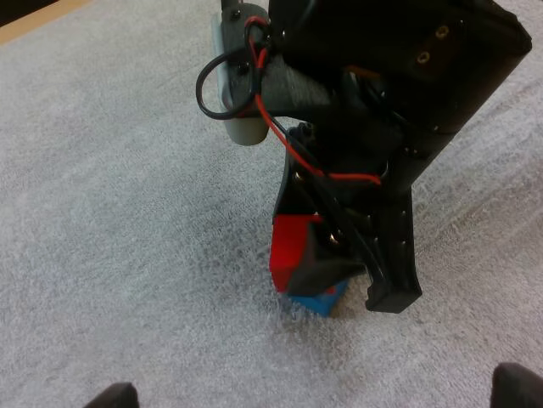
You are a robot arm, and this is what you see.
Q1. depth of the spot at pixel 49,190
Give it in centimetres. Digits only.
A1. 47.4

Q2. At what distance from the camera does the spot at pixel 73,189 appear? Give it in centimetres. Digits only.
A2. 46.9

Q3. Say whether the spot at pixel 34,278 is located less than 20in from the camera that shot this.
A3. yep

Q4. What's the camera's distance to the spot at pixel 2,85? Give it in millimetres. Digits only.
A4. 566

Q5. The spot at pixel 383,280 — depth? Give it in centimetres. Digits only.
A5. 25.4

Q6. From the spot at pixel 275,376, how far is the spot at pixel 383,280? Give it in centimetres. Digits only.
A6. 13.8

